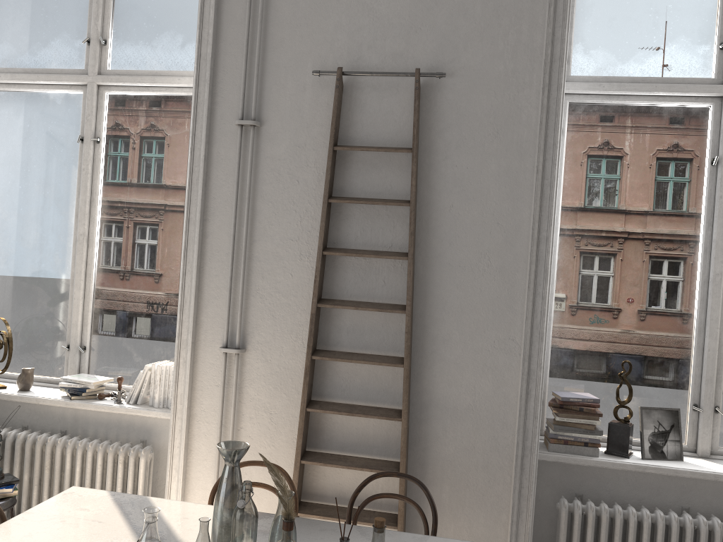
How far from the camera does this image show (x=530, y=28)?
298 centimetres

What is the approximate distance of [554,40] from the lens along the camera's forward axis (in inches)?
116

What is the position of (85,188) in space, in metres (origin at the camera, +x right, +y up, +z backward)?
(-1.71, 0.55, -3.87)

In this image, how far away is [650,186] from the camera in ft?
11.1

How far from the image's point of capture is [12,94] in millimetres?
4014

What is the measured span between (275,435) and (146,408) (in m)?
0.85

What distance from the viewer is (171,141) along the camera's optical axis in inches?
151

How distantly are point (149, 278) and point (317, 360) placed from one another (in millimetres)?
1354

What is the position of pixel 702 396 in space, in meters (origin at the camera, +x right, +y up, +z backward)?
(1.79, -0.63, -3.29)

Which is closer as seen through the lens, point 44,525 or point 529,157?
point 44,525

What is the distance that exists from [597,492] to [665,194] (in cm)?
161

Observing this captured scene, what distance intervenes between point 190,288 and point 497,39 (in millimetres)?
1968

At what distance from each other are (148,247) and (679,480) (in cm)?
322

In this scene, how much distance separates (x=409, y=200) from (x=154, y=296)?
1760 mm

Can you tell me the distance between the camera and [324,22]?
315cm

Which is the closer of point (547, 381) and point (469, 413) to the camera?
point (469, 413)

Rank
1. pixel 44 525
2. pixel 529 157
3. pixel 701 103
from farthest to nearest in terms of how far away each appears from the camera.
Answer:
pixel 701 103 > pixel 529 157 > pixel 44 525

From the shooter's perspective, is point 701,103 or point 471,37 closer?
point 471,37

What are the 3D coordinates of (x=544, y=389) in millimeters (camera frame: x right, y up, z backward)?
(1003, -620, -3441)

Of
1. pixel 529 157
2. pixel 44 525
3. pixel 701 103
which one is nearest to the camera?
pixel 44 525

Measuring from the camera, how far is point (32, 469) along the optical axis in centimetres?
357

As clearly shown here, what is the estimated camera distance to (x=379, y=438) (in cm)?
310

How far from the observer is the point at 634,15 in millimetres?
3387
